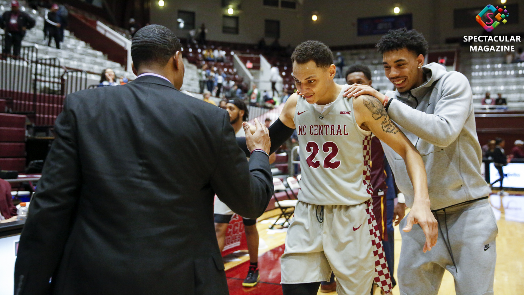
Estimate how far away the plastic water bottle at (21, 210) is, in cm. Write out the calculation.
Edges: (22, 202), (22, 220)
Physical size: about 17.3 cm
Apparent size = 220 - 202 = 18 px
Focal length: about 390 px
Depth = focal length * physical size / apparent size = 390 * 17.3 / 18 = 374.8 cm
